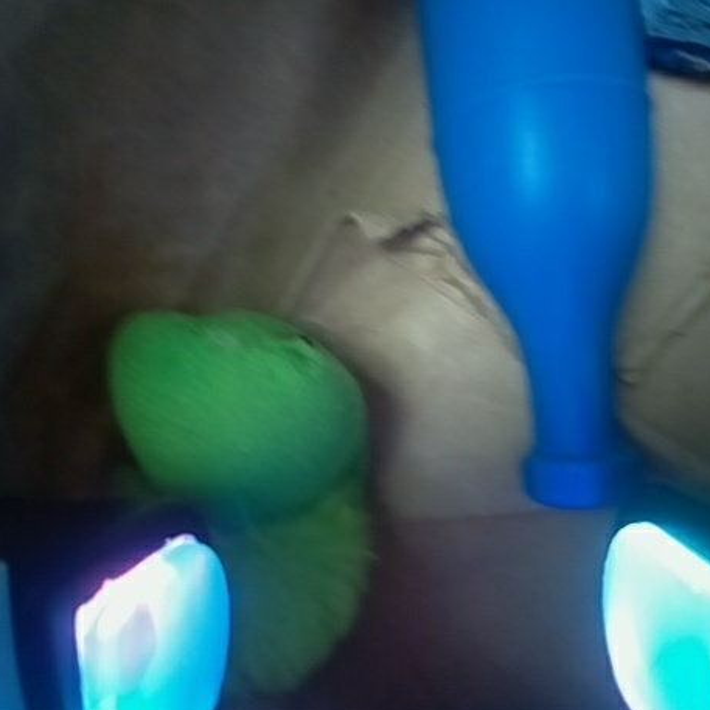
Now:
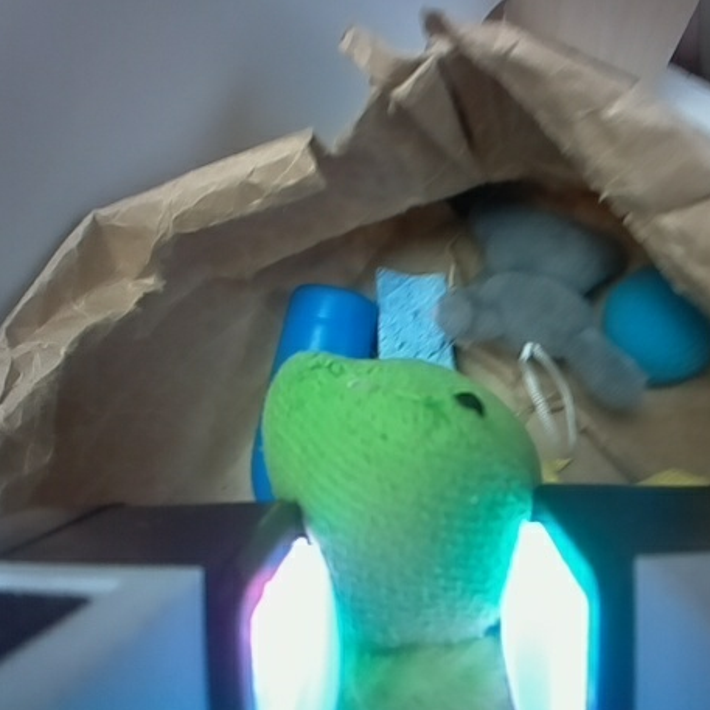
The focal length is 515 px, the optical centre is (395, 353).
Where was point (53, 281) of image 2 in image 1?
out of view
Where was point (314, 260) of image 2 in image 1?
out of view
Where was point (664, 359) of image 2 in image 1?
out of view
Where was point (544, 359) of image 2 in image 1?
out of view
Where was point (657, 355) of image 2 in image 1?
out of view
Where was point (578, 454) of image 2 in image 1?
out of view
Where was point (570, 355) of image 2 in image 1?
out of view
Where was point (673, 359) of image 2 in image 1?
out of view
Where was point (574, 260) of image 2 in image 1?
out of view
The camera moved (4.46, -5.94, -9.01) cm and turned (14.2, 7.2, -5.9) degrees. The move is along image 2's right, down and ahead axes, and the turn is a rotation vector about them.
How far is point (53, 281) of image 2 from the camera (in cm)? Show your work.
Match in image 1: out of view, so can't triangulate
Depth by eye ≈ 11.9 cm
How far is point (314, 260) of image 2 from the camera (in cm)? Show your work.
Match in image 1: out of view, so can't triangulate
Depth by eye ≈ 19.4 cm
